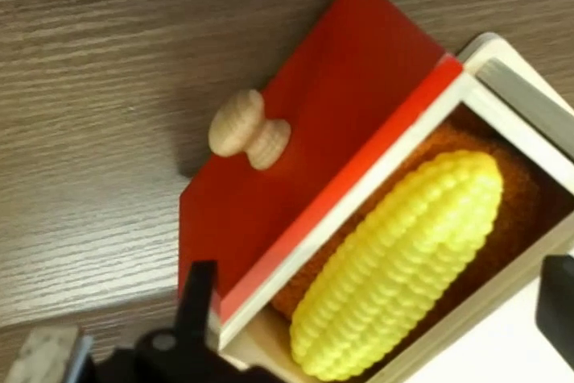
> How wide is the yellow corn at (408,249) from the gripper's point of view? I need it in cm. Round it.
3 centimetres
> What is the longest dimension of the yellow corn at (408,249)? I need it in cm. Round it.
9 centimetres
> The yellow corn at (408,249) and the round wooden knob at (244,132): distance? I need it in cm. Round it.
6 centimetres
